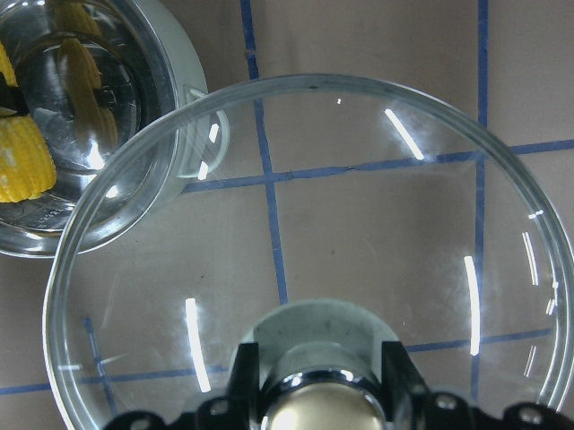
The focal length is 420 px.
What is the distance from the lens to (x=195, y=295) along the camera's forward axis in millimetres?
502

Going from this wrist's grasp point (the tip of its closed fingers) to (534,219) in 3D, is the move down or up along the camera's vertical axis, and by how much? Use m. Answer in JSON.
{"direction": "up", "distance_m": 0.055}

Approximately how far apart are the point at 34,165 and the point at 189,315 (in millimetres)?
264

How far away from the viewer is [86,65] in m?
0.40

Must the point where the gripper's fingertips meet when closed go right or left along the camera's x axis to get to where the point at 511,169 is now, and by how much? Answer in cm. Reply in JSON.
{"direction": "right", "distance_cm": 8.9}

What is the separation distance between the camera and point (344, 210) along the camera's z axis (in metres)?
0.47

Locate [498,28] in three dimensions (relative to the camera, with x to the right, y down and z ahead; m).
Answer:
(0.212, -0.189, 0.420)

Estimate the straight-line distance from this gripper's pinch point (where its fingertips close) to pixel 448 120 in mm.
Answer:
120

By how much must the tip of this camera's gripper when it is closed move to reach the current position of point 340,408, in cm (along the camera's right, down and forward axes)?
(0.4, 0.3, -3.0)

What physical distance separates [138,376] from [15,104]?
374mm

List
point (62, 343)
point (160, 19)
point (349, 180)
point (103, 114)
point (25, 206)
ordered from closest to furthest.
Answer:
1. point (62, 343)
2. point (160, 19)
3. point (25, 206)
4. point (103, 114)
5. point (349, 180)

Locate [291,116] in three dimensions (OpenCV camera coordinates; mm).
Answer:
(3, -105, 444)

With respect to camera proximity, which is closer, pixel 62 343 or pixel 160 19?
pixel 62 343

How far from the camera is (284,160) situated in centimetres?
45.7

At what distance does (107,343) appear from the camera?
0.52m

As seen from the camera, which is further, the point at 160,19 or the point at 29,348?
the point at 29,348

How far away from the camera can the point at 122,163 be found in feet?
0.60

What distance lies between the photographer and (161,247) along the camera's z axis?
485 millimetres

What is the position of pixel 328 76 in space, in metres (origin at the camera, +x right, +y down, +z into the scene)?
(0.017, -0.060, 0.181)

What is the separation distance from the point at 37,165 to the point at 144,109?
12.2cm

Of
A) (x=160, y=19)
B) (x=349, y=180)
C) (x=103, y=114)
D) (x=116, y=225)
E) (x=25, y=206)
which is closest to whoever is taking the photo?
(x=160, y=19)

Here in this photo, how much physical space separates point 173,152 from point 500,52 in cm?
34.5

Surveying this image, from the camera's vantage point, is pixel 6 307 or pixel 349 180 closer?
pixel 349 180

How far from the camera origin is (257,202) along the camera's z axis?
1.543 feet

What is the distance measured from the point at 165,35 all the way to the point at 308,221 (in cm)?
24.6

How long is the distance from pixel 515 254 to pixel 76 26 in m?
0.52

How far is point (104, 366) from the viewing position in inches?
20.64
